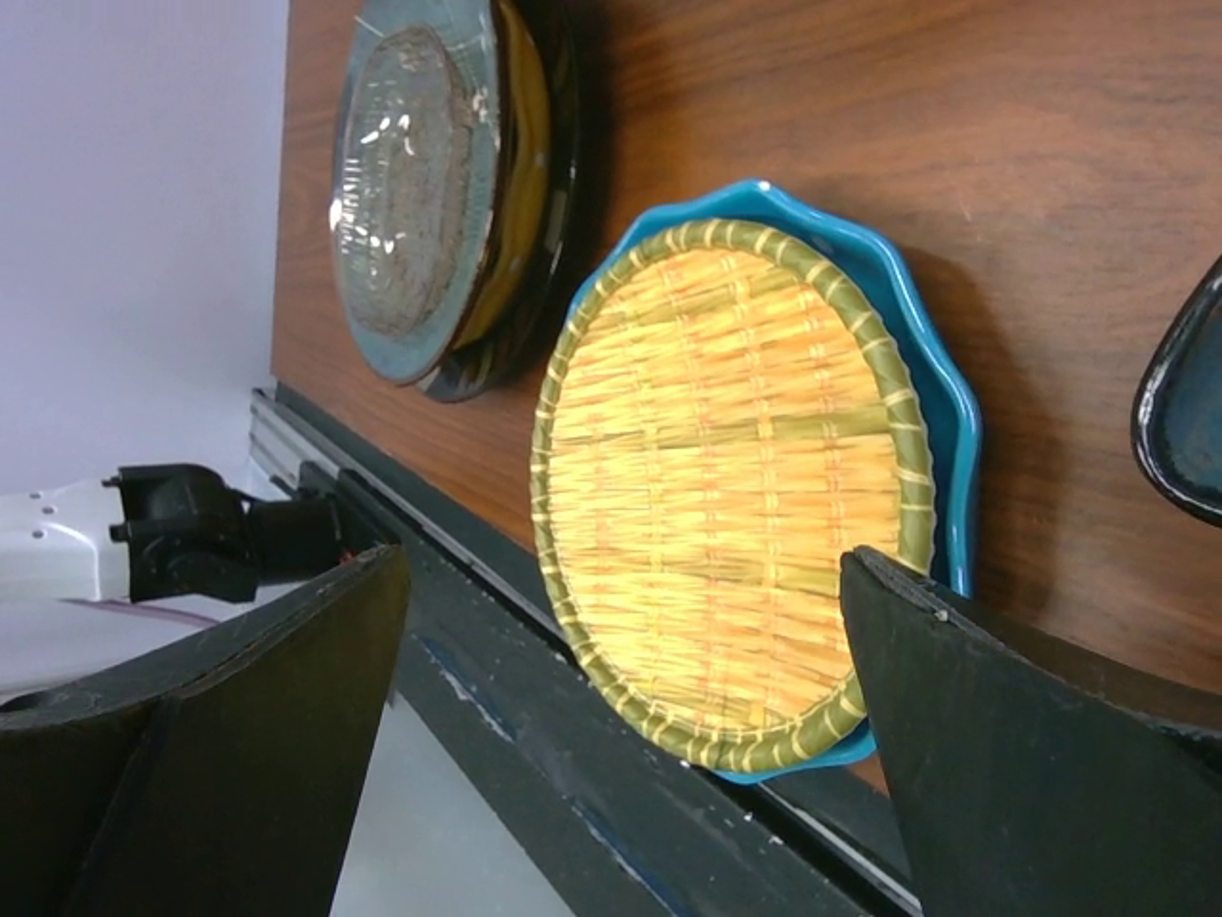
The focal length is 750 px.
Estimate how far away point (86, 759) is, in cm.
6.2
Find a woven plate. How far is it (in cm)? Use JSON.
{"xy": [732, 428], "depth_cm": 25.0}
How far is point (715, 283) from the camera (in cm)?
24.3
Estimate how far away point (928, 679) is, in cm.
10.5
